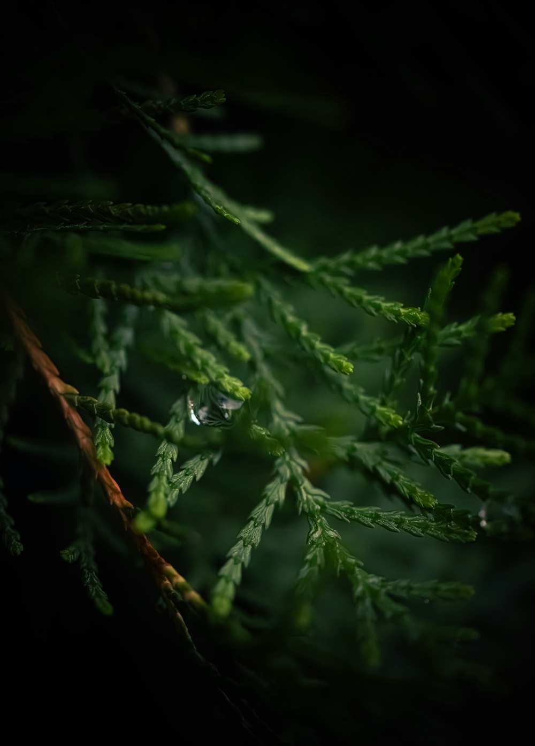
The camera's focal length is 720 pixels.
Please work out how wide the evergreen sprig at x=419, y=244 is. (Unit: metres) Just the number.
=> 0.002
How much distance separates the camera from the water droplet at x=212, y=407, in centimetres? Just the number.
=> 6.6
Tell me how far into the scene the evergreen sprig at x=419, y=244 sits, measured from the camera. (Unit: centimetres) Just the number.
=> 7.1
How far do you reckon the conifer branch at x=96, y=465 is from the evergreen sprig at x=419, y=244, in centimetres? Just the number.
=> 3.7
